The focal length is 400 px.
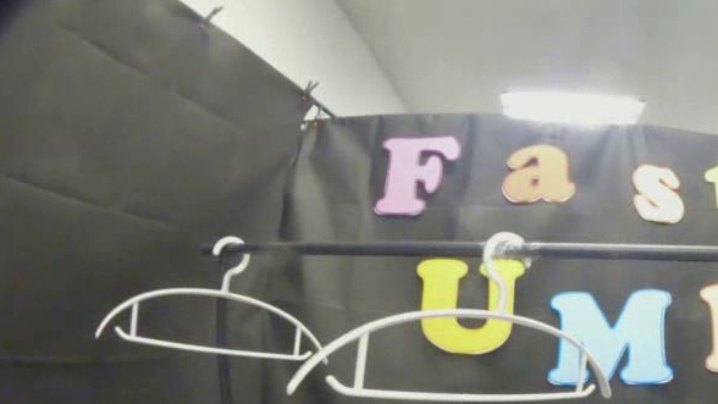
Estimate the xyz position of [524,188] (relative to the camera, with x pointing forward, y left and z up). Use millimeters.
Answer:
(1235, -552, 62)

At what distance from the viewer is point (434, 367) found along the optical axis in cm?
103.7

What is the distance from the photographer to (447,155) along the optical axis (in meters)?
1.389

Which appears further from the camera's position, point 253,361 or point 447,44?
point 447,44

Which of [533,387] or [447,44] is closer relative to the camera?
[533,387]

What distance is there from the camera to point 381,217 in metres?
1.369

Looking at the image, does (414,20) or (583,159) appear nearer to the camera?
(583,159)

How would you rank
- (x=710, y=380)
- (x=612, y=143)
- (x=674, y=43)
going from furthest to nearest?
1. (x=674, y=43)
2. (x=612, y=143)
3. (x=710, y=380)

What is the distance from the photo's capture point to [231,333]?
1134mm

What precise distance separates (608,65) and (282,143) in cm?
254.5

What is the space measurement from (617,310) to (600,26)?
241.6 cm

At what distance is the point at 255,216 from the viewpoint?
132.9cm

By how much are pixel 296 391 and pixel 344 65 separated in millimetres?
2603

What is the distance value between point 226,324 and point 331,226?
0.813 m

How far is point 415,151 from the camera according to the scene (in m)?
1.447

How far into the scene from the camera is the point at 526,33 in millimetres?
2545

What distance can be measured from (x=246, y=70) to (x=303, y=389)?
1276 mm

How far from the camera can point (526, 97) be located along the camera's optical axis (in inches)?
123.78

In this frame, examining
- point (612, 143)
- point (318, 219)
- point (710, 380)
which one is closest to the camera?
point (710, 380)

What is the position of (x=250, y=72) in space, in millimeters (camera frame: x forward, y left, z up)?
(1415, 456, 567)

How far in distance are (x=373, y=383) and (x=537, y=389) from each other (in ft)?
1.641

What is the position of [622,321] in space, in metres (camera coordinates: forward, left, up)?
(0.834, -0.705, -0.364)

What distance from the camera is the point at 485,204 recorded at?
4.146 feet
